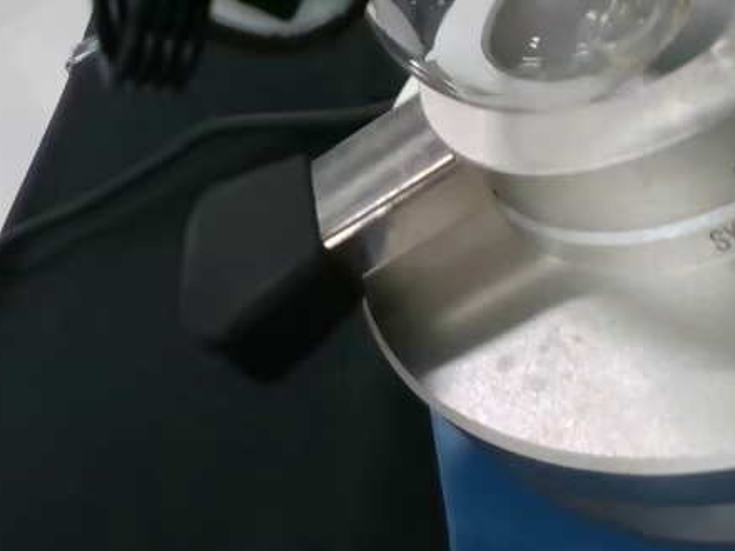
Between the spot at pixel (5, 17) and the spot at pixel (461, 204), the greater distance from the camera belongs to the spot at pixel (5, 17).
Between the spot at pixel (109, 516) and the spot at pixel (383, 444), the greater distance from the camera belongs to the spot at pixel (109, 516).
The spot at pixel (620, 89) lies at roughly 15.5 cm from the camera.
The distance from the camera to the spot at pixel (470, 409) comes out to 17.3 cm.
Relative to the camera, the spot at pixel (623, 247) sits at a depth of 16.3 cm.
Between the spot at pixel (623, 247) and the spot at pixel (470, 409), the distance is 3.7 cm.
